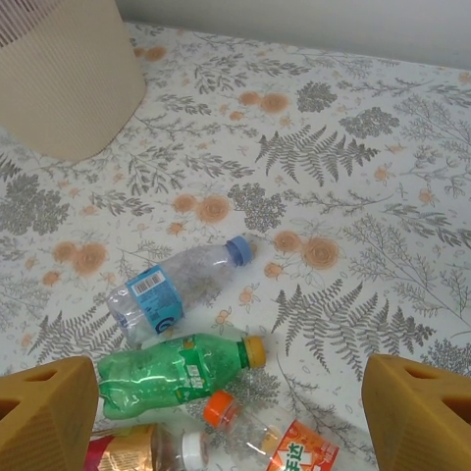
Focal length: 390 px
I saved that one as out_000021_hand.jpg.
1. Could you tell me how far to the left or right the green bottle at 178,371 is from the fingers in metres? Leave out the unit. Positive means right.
-0.045
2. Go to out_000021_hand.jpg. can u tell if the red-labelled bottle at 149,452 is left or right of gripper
left
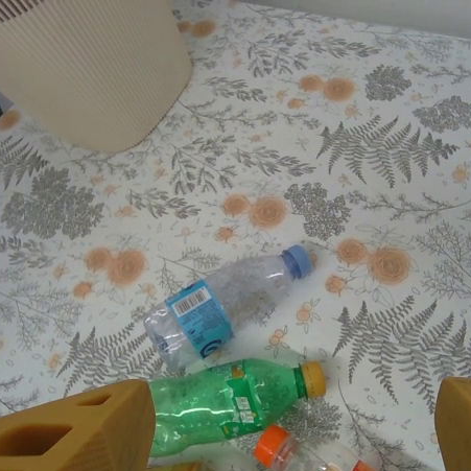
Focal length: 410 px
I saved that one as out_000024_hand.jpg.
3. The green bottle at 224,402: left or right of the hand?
left
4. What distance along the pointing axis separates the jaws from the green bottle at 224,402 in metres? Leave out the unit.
0.170
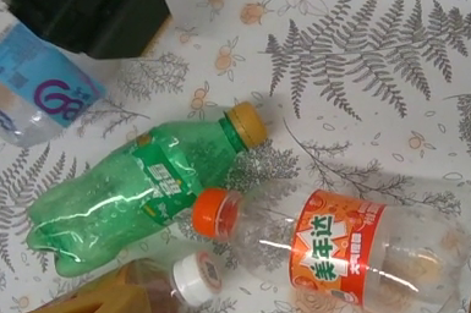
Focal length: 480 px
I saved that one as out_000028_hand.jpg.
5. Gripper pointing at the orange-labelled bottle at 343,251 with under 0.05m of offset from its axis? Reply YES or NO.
NO.
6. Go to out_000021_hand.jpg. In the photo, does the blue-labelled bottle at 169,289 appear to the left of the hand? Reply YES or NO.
YES.
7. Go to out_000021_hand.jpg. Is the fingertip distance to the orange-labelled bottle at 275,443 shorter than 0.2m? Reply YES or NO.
NO.
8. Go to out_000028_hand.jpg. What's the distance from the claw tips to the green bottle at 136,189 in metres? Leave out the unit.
0.225
